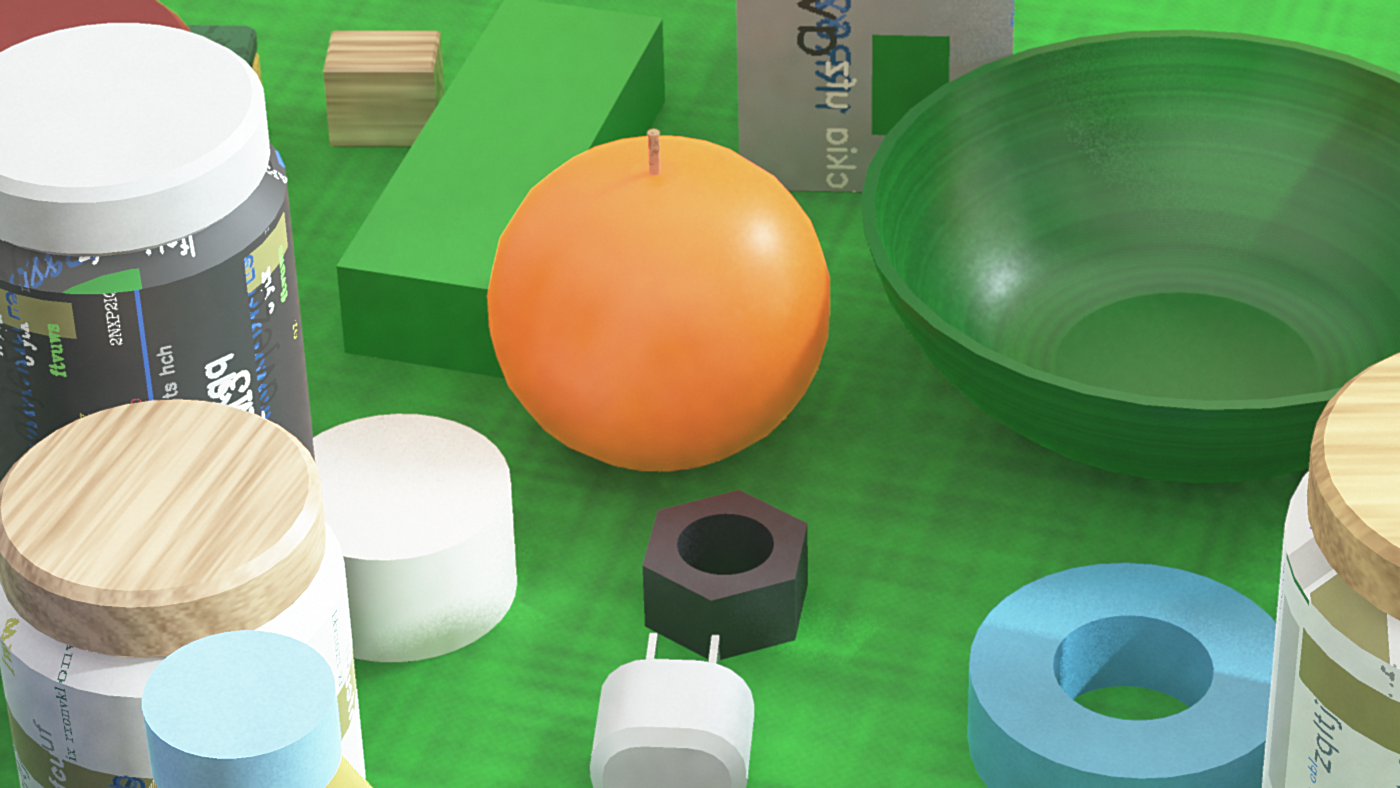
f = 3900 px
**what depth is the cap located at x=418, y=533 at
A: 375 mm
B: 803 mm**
B: 803 mm

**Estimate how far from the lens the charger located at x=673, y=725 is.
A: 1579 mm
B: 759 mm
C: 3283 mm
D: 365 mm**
B: 759 mm

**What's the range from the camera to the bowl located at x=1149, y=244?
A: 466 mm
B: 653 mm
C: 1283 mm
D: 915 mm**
D: 915 mm

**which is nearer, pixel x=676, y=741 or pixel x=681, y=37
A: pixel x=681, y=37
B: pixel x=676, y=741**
B: pixel x=676, y=741

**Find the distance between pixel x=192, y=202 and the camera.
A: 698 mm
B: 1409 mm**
A: 698 mm

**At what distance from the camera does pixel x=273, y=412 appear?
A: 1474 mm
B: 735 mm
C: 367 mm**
B: 735 mm

